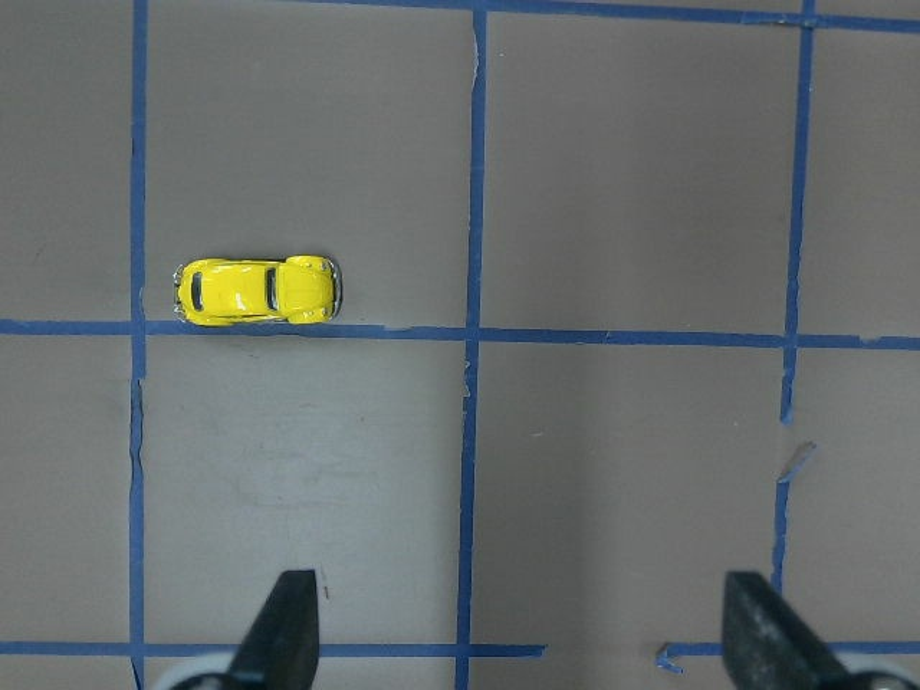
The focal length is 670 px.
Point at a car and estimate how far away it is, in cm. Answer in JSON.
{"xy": [298, 288], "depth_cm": 45.5}
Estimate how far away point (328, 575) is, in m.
0.496
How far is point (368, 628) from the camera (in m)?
0.500
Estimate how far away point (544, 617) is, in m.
0.506
